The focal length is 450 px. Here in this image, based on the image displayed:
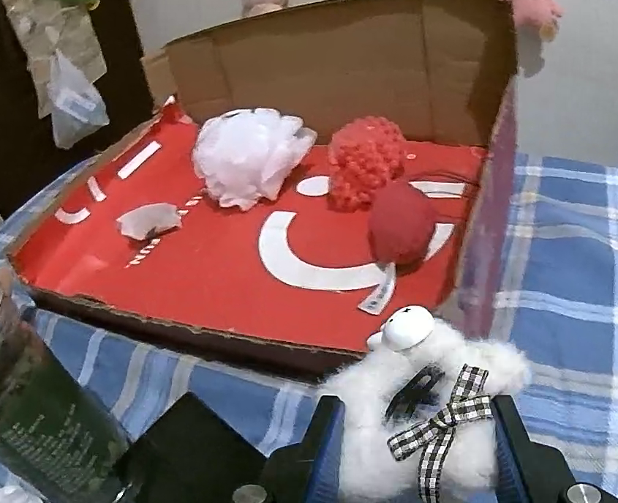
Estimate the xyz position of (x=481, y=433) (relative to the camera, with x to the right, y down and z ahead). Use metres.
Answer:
(0.039, 0.042, 0.093)

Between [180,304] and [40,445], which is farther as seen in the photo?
[180,304]

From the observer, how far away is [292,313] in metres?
0.258

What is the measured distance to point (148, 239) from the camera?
37.8cm

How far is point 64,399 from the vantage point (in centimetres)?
16.4

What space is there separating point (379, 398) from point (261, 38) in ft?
1.224

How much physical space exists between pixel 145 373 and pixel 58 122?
1394 millimetres

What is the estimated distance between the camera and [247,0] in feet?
4.083

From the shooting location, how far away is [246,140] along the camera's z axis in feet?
1.124

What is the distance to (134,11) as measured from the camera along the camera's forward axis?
61.04 inches

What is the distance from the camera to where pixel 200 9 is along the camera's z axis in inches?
56.40

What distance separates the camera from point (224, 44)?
0.414 metres

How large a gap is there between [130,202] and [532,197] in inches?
13.70

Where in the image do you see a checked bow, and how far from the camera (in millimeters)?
(442, 421), 98 millimeters

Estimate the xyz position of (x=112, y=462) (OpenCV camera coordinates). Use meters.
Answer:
(-0.097, 0.092, 0.180)

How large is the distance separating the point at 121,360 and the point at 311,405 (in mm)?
132

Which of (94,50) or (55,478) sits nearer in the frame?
(55,478)

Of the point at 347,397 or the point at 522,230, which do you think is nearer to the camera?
the point at 347,397
